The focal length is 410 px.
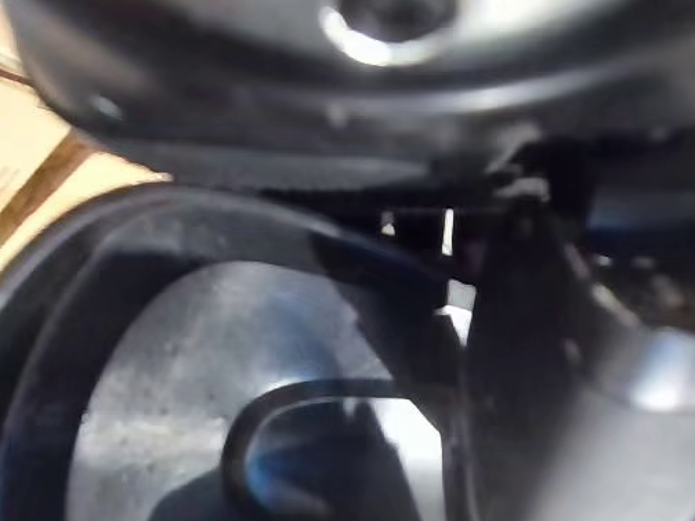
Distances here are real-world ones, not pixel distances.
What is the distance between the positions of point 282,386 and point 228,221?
5.8 centimetres

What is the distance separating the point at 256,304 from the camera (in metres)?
0.125

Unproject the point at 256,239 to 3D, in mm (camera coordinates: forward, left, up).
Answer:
(109, 23, 5)

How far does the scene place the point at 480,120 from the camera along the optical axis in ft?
0.160

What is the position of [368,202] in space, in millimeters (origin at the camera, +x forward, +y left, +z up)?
(88, -5, 12)

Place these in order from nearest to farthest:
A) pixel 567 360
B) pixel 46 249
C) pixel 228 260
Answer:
pixel 567 360 → pixel 46 249 → pixel 228 260

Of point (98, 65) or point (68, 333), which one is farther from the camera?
point (68, 333)

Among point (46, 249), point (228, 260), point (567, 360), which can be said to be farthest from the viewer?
point (228, 260)

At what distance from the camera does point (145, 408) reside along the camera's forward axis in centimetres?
12.4

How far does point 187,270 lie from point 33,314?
0.037m

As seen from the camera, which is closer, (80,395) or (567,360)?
(567,360)

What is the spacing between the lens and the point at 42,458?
3.94 inches

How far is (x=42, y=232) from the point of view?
0.293 feet

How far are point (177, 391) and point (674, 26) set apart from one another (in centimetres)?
13.5

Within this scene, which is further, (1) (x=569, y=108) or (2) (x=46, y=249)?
(2) (x=46, y=249)

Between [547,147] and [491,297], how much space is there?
0.023 metres

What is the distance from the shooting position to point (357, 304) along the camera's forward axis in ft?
0.399

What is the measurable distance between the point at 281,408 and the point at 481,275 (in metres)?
0.091

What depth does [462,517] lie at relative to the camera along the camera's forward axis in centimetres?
6.5

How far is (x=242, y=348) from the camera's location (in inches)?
5.06

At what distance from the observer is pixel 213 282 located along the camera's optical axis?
0.122 meters

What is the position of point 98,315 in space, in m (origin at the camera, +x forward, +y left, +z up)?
(0.106, 0.061, -0.014)
